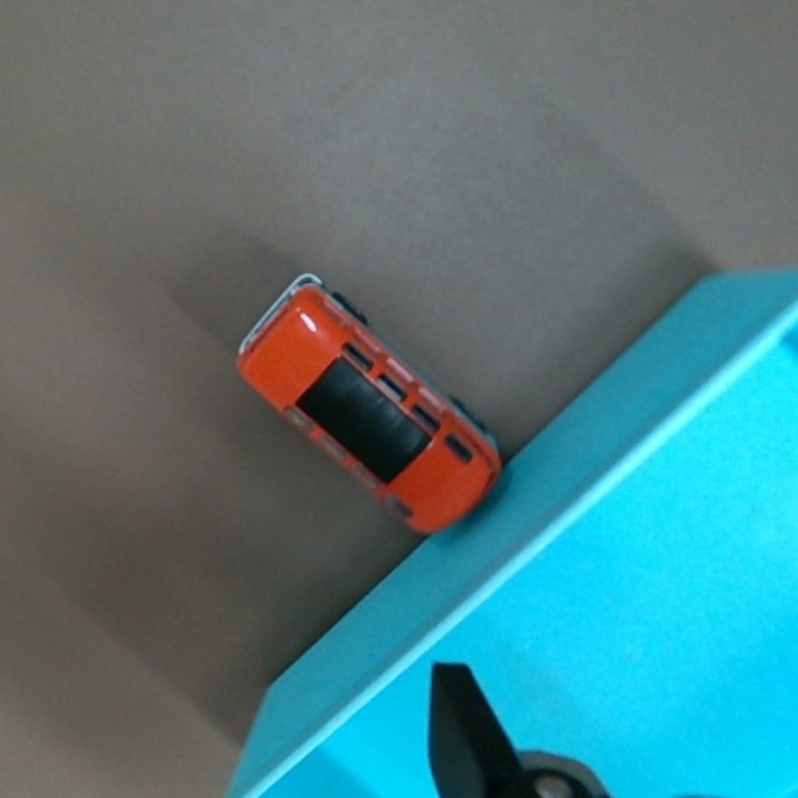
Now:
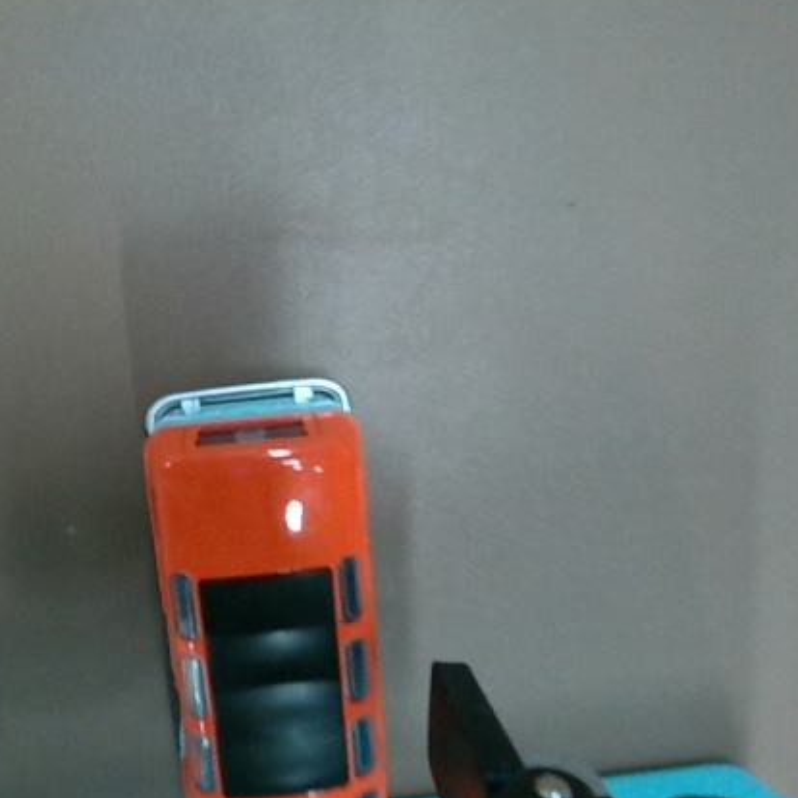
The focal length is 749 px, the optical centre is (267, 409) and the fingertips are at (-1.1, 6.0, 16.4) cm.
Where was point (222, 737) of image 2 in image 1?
[360, 458]
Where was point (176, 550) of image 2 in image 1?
[280, 404]
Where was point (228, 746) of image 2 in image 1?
[366, 460]
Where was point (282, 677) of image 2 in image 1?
[361, 412]
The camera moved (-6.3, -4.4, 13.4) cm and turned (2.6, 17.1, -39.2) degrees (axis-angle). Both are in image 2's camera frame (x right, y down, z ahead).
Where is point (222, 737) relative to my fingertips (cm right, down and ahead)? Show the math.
Same point in image 1: (360, 458)
Lens distortion: small
Without the rotation = (360, 458) rotated by (-2.6, -17.1, 39.2) degrees = (87, 465)
Disparity in y = 465 - 737 = -272 px
Pixels from centre = 465 - 409 = 56 px
Depth = (focal length · move down - pixels from centre · move ahead) / disparity = (749 · (-4.4) - 56 · 13.4) / (-272) = (-3295.6 - 750.4) / (-272) = -4046 / (-272) = 14.9 cm
Right of the camera = (x - centre x) · depth / focal length = (222 - 267) · 14.9 / 749 = -0.9 cm
Down from the camera = (y - centre y) · depth / focal length = (737 - 409) · 14.9 / 749 = 6.5 cm
Offset = (right, down, depth) - fingertips = (-0.9, 6.5, 14.9) - (-1.1, 6.0, 16.4) = (0.2, 0.5, -1.5) cm
Between the fingers? yes
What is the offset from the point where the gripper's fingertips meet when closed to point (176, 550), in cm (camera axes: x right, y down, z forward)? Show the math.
Same point in image 1: (280, 404)
Lens distortion: small
Without the rotation = (280, 404) rotated by (-2.6, -17.1, 39.2) degrees = (57, 370)
Disparity in y = 370 - 550 = -180 px
Pixels from centre = 370 - 409 = -39 px
Depth = (focal length · move down - pixels from centre · move ahead) / disparity = (749 · (-4.4) - (-39) · 13.4) / (-180) = (-3295.6 - (-522.6)) / (-180) = -2773 / (-180) = 15.4 cm
Right of the camera = (x - centre x) · depth / focal length = (176 - 267) · 15.4 / 749 = -1.9 cm
Down from the camera = (y - centre y) · depth / focal length = (550 - 409) · 15.4 / 749 = 2.9 cm
Offset = (right, down, depth) - fingertips = (-1.9, 2.9, 15.4) - (-1.1, 6.0, 16.4) = (-0.8, -3.1, -1.0) cm
Between the fingers? no
